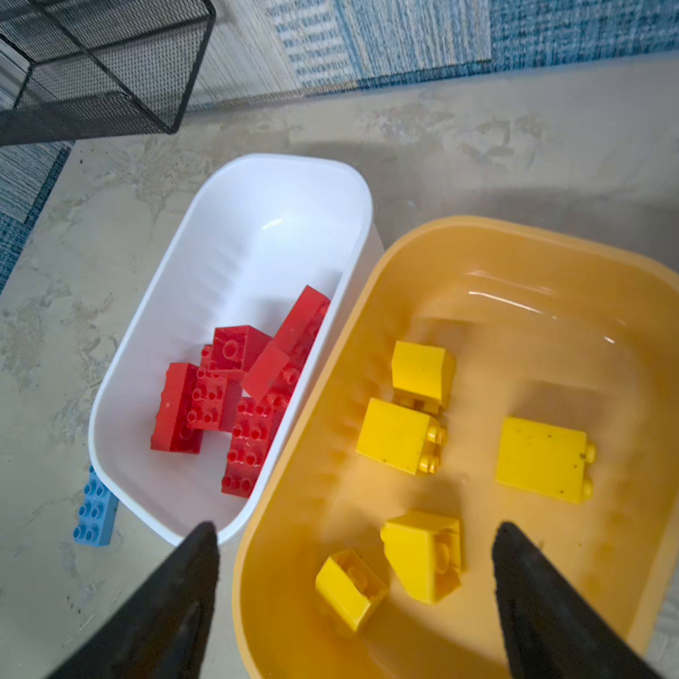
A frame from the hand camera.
Operator: If you stood behind the camera looking the way it points, which hand would be on the side of the yellow container @ x=586, y=343: right or left?
Robot: right
Operator: When handing tools across in bottom-to-top image order, which of the small yellow lego @ x=402, y=437 or the yellow brick @ x=352, y=588 passes over first?
Robot: the yellow brick
Operator: Suppose the image is mirrored top-to-bottom; is the yellow brick @ x=352, y=588 then positioned lower in it than the small yellow lego @ x=402, y=437?
Robot: no
